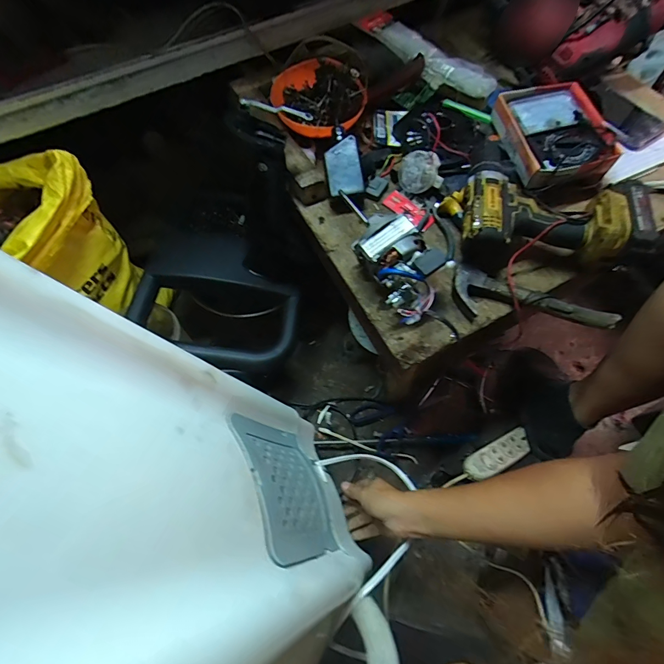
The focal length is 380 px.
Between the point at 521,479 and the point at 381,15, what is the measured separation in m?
0.751

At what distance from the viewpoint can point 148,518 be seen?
0.715ft

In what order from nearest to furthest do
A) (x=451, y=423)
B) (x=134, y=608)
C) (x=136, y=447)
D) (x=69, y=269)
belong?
(x=134, y=608) < (x=136, y=447) < (x=69, y=269) < (x=451, y=423)

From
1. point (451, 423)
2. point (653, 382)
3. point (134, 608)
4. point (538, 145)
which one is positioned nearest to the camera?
point (134, 608)

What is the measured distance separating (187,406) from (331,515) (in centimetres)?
28.9

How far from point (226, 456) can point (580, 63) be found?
0.799 m

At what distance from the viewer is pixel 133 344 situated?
0.927ft

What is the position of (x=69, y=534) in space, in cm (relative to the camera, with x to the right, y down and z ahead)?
(-11.8, 9.1, 17.0)

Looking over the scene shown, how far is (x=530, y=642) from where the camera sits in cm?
49.6

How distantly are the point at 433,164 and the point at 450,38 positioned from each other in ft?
1.410

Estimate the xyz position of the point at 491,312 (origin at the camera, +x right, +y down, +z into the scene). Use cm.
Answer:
(21.0, -2.6, 49.8)

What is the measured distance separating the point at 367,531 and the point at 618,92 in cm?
83.2

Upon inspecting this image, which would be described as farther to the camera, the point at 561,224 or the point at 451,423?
the point at 451,423

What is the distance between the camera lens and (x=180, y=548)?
22.6 centimetres

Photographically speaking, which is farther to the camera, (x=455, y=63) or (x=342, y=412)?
(x=342, y=412)

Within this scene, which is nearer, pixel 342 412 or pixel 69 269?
pixel 69 269

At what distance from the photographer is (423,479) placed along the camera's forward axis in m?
0.709

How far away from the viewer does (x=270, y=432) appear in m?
0.479

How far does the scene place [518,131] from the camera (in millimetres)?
546

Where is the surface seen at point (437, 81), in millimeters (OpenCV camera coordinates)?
(176, -417, 629)

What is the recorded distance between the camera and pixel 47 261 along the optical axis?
0.564 metres

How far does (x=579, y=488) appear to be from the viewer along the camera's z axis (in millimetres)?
359

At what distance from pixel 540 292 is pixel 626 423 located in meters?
0.438
